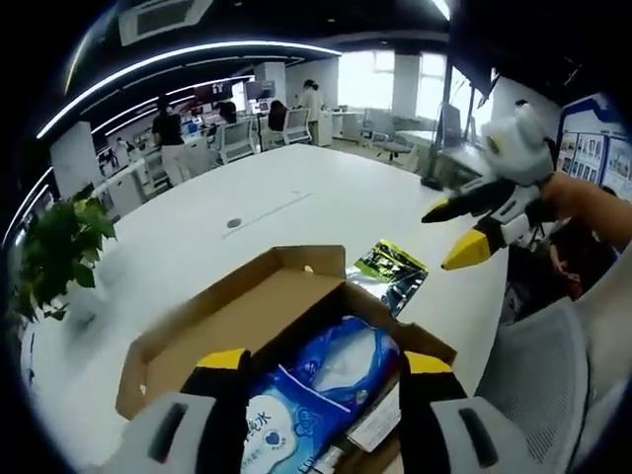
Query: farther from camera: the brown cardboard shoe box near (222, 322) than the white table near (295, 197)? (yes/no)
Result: no
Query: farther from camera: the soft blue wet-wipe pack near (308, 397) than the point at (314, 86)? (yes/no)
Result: no
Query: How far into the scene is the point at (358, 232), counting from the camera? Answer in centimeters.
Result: 45.1
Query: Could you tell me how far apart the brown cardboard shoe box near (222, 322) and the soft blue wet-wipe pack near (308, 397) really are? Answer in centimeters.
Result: 15.2
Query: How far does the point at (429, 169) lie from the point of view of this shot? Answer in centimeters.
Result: 84.5
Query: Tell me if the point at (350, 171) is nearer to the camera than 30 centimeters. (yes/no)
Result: no
